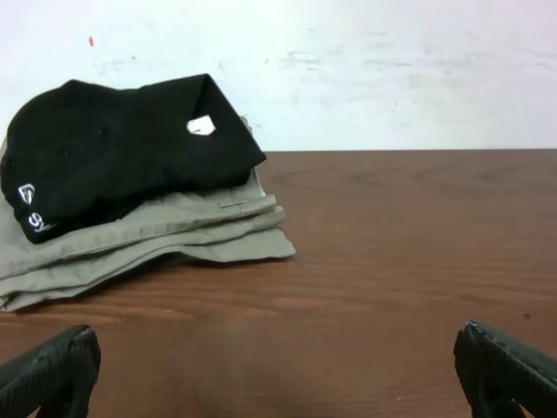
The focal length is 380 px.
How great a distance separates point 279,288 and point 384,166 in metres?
0.313

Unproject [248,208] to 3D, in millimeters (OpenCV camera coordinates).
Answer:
(-29, -1, 368)

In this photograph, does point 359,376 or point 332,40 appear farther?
point 332,40

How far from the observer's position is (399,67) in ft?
1.831

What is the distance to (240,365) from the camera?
27.9cm

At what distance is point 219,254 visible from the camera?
35.3 centimetres

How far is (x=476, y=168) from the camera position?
57.7 cm

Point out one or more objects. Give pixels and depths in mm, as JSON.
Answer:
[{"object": "pale wall", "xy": [370, 70], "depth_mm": 557}]

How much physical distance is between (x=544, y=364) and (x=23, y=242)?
0.351 metres

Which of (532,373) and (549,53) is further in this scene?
(549,53)

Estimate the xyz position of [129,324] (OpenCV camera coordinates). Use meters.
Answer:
(-0.123, 0.095, 0.308)

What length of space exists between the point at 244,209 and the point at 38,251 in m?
0.175

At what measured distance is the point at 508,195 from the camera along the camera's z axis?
20.01 inches

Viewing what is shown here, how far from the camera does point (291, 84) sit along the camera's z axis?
559 mm

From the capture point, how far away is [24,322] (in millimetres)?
307

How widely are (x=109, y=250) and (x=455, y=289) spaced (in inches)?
12.38

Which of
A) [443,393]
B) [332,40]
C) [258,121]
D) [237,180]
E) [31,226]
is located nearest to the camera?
[443,393]

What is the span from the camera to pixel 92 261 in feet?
1.032
